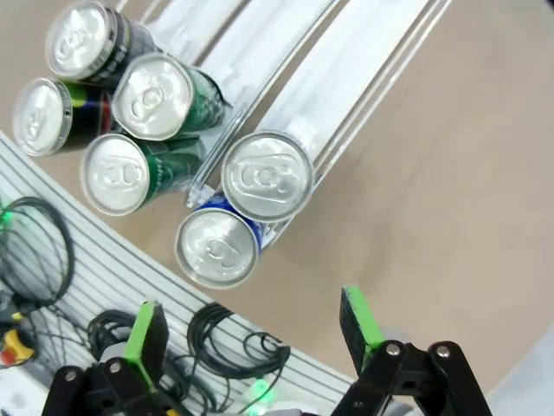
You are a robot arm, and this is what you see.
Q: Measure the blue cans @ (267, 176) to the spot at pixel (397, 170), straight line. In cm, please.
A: 19
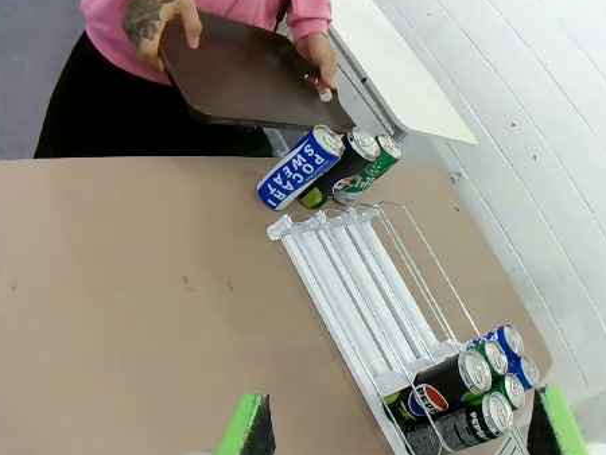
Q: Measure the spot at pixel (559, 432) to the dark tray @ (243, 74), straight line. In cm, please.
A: 77
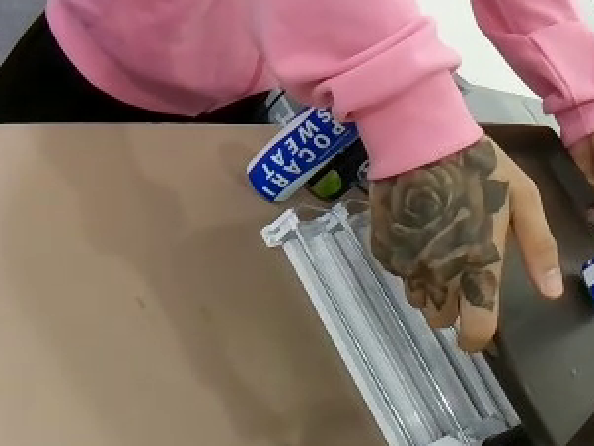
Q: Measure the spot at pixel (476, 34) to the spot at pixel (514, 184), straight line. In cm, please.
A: 104
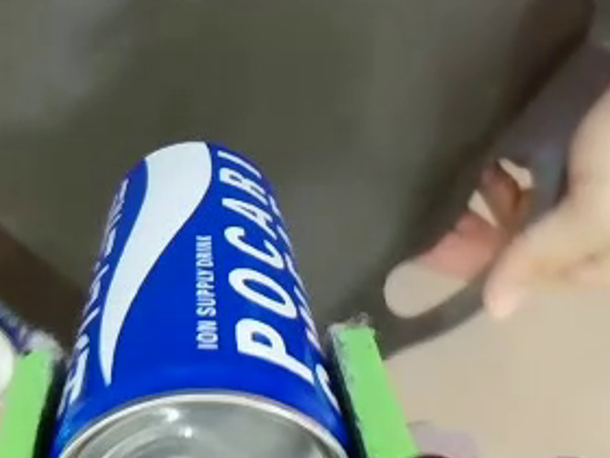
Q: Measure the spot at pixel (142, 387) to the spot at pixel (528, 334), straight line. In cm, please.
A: 49
